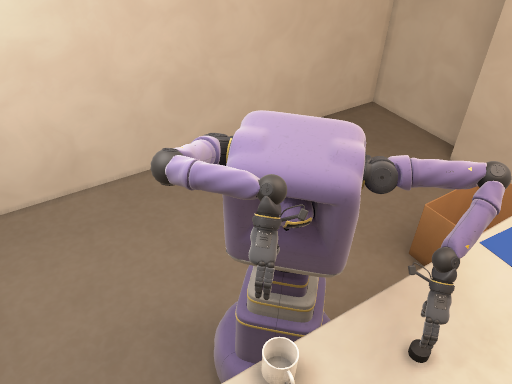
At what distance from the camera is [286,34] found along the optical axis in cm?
342.0

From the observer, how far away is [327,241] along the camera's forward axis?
4.644 feet

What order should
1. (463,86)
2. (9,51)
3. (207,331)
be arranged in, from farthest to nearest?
(463,86)
(9,51)
(207,331)

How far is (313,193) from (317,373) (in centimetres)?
50.9

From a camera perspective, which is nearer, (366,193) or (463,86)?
(366,193)

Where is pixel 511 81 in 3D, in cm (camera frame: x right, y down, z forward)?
(168.9, -73.1, 305.0)

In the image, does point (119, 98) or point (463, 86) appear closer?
point (119, 98)

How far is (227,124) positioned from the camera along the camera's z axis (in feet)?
11.679

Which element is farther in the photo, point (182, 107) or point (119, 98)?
point (182, 107)

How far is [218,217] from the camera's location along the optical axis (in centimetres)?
297.4

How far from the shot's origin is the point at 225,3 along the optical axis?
300.8 cm

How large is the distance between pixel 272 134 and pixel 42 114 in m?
1.878

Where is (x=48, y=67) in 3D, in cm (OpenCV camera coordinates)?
(-117.1, -70.2, 260.2)

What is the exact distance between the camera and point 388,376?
130.6cm

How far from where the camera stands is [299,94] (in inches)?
150.56

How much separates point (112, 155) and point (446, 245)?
243.3cm

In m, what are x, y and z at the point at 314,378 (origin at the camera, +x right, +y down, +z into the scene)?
(0.164, 0.522, 1.292)

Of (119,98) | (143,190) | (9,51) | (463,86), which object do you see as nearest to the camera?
(9,51)

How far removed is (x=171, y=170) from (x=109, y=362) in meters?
1.406

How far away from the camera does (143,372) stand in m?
2.095

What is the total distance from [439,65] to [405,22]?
0.478m

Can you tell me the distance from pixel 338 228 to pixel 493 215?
42.0 centimetres

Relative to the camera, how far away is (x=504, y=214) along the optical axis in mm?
2840
